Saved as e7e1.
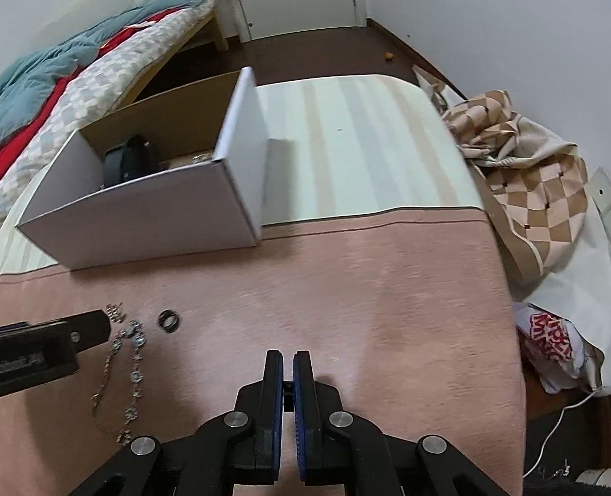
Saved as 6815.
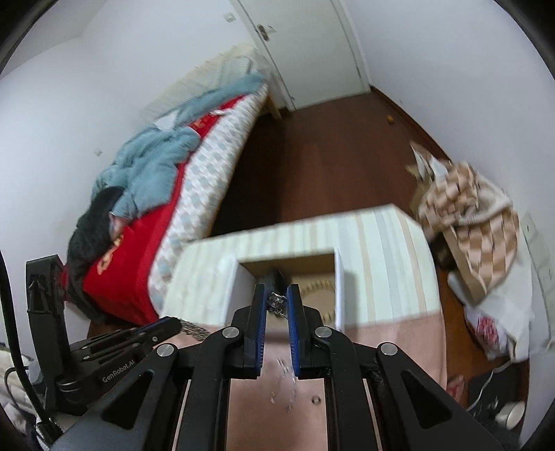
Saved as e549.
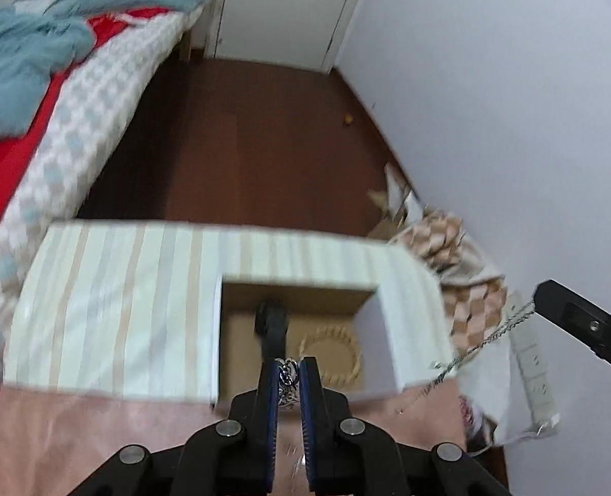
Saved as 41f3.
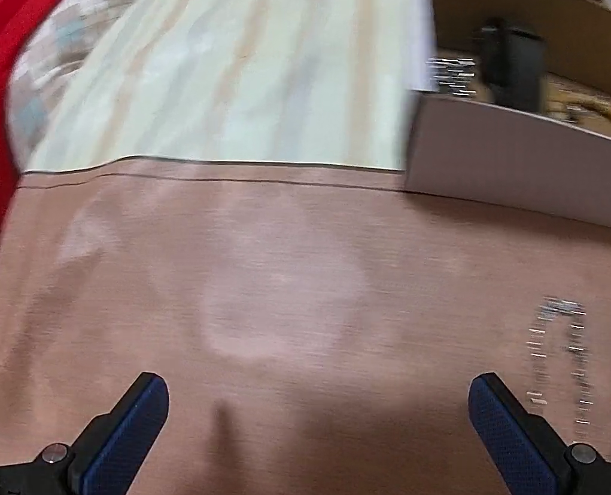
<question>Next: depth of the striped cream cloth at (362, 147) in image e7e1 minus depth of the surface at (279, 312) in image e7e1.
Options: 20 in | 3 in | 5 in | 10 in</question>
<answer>3 in</answer>
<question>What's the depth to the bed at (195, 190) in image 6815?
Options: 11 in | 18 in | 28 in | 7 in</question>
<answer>28 in</answer>
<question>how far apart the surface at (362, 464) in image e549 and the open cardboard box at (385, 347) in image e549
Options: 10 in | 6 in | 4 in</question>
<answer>10 in</answer>
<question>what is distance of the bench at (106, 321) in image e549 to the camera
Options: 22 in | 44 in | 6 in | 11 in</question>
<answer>11 in</answer>
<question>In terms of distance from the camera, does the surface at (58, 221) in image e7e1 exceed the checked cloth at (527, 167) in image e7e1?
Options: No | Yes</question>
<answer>No</answer>
